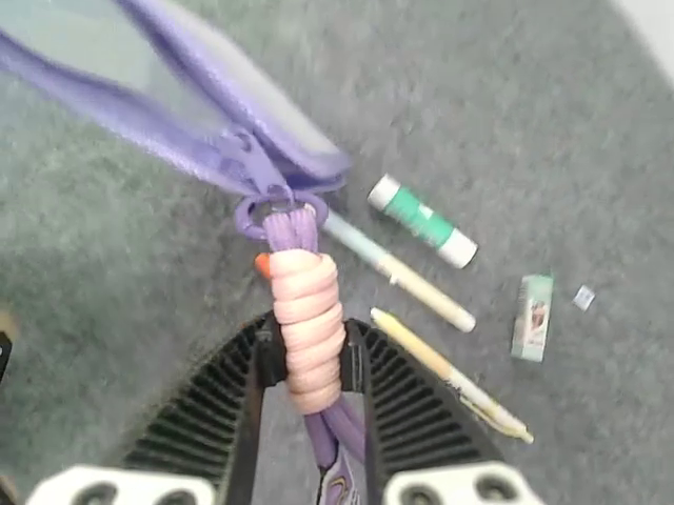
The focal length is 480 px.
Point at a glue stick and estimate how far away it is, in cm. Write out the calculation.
Position in the image: (421, 221)
Opposite edges: (374, 185), (471, 258)
Apparent span = √((471 − 374)² + (258 − 185)²) = 121 px
Real span ≈ 8.6 cm
Depth = focal length × real span ÷ apparent span = 480 × 8.6 ÷ 121 = 34.1 cm
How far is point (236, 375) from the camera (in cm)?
10.8
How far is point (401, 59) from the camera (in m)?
0.36
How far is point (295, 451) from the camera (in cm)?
31.1
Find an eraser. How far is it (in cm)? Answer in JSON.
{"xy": [534, 316], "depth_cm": 33.6}
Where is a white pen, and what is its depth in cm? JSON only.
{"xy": [395, 271], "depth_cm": 33.3}
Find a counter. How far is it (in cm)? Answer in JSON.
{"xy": [527, 126], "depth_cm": 37.0}
